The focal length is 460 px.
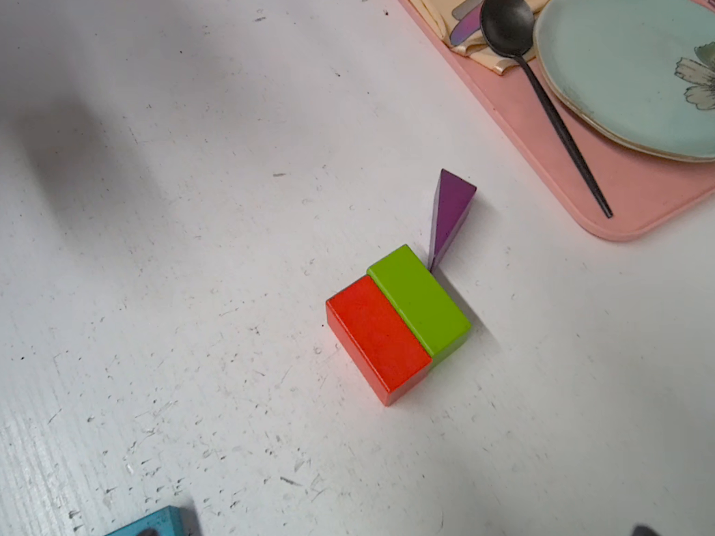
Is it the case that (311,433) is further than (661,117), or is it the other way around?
(661,117)

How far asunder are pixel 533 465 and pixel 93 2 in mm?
469

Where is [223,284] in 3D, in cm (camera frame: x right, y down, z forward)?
(-8.0, 1.0, 28.9)

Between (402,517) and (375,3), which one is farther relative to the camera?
(375,3)

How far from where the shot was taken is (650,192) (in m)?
0.33

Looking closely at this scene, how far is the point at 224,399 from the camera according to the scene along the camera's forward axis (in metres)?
0.26

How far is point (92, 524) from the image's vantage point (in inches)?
8.98

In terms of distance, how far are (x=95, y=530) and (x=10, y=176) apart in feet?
0.73

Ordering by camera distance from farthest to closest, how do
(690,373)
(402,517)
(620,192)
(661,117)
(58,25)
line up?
(58,25), (661,117), (620,192), (690,373), (402,517)

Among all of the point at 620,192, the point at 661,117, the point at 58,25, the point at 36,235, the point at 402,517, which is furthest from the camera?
the point at 58,25

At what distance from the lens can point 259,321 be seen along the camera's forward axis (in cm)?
27.8

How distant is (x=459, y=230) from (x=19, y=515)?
27.7 centimetres

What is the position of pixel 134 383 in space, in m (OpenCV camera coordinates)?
(-0.120, 0.059, 0.260)

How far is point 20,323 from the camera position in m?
0.28

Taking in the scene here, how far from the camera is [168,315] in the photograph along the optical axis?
0.28 m

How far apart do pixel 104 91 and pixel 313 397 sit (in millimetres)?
269

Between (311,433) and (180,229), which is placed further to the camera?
(180,229)

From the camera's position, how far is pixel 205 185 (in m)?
0.32

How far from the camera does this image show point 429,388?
0.26 metres

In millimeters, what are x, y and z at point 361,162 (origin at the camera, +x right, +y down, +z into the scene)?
(5, -71, 337)

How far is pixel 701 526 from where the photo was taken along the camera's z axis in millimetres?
225

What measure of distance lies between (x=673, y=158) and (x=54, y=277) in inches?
16.34

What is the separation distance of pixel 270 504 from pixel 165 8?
0.38 metres
